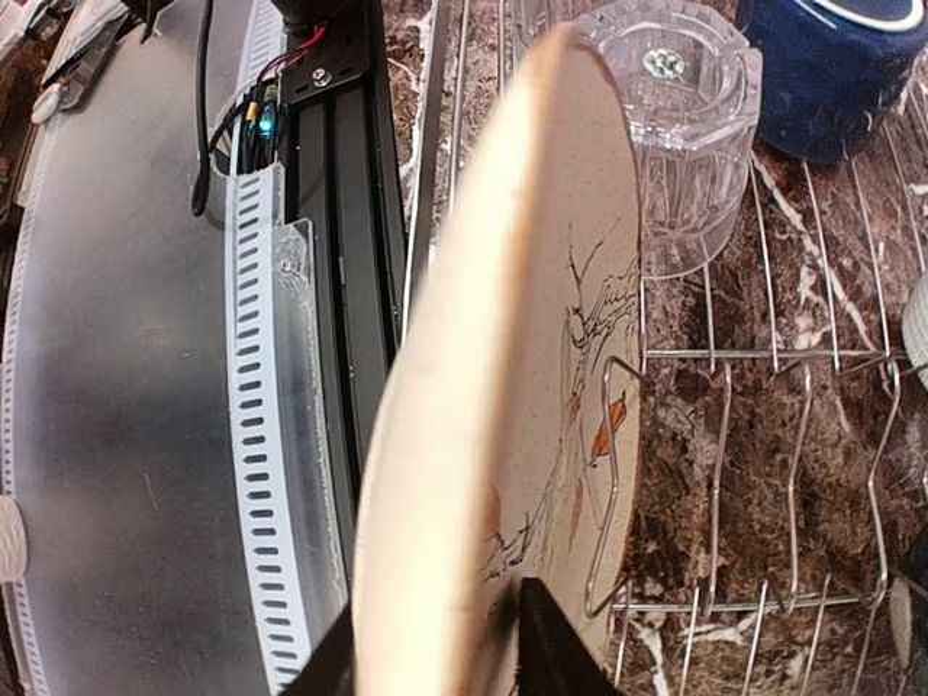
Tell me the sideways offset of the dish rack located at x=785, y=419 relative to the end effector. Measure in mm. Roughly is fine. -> right: 156
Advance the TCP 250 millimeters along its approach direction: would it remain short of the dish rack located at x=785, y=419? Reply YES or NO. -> NO
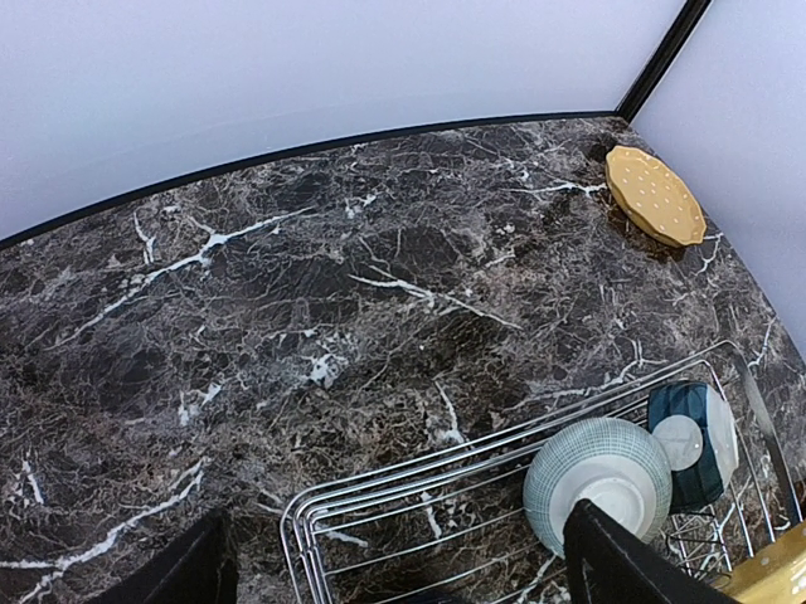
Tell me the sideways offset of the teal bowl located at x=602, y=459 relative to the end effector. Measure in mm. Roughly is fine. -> right: 128
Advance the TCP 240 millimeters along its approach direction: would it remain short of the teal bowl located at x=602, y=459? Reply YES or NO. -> NO
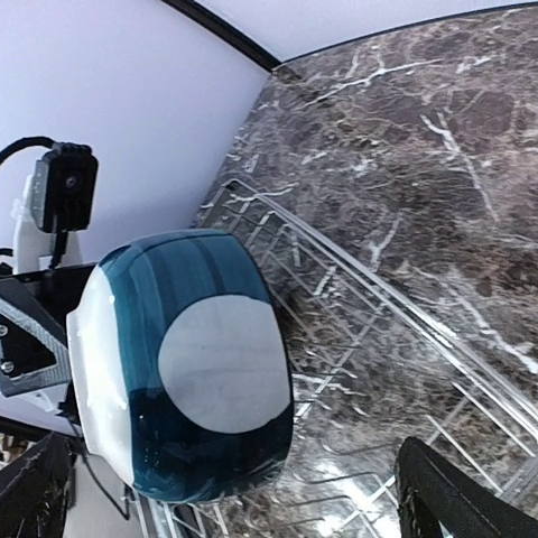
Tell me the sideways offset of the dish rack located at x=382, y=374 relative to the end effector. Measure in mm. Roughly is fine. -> right: 128
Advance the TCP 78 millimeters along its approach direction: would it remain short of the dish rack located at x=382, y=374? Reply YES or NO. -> YES
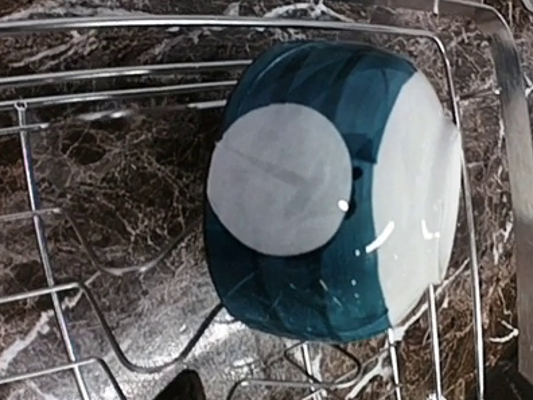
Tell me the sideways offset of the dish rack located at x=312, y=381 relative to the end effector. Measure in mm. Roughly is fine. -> left: 17
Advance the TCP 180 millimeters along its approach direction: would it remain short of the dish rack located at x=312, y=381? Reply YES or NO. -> NO
